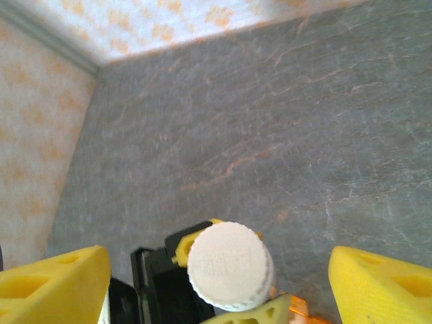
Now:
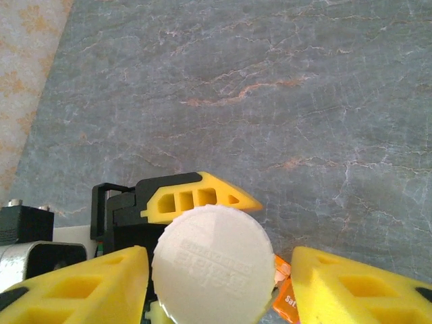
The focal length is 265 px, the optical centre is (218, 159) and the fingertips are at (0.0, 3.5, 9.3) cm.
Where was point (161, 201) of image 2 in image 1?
[186, 247]
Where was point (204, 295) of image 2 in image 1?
[226, 278]
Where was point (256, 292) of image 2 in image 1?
[257, 261]
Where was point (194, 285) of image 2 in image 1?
[218, 276]
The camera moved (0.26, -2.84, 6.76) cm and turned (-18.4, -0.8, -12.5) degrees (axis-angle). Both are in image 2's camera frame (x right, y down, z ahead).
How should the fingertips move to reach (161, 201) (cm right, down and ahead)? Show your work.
Same point in image 1: (186, 247)
Lens distortion: small
With the camera's turn undone = (186, 247) rotated by (18.4, 0.8, 12.5) degrees = (183, 151)
Parallax in y = 151 - 201 = -50 px
Pixels from centre = 151 - 159 = -8 px
Depth = (focal length * move down - pixels from centre * move ahead) / parallax = (265 * (-2.84) - (-8) * 6.76) / (-50) = (-752.6 - (-54.08)) / (-50) = -698.52 / (-50) = 14.0 cm
Right of the camera = (x - centre x) * depth / focal length = (161 - 218) * 14.0 / 265 = -3.0 cm
Down from the camera = (y - centre y) * depth / focal length = (201 - 159) * 14.0 / 265 = 2.2 cm
Offset = (right, down, depth) - fingertips = (-3.0, 2.2, 14.0) - (0.0, 3.5, 9.3) = (-3.0, -1.3, 4.7) cm
Between the fingers? no
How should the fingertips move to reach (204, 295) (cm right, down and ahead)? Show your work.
Same point in image 1: (226, 278)
Lens distortion: small
With the camera's turn undone = (226, 278) rotated by (18.4, 0.8, 12.5) degrees = (214, 186)
Parallax in y = 186 - 295 = -109 px
Pixels from centre = 186 - 159 = 27 px
Depth = (focal length * move down - pixels from centre * move ahead) / parallax = (265 * (-2.84) - 27 * 6.76) / (-109) = (-752.6 - 182.52) / (-109) = -935.12 / (-109) = 8.6 cm
Right of the camera = (x - centre x) * depth / focal length = (204 - 218) * 8.6 / 265 = -0.5 cm
Down from the camera = (y - centre y) * depth / focal length = (295 - 159) * 8.6 / 265 = 4.4 cm
Offset = (right, down, depth) - fingertips = (-0.5, 4.4, 8.6) - (0.0, 3.5, 9.3) = (-0.5, 0.9, -0.7) cm
Between the fingers? yes
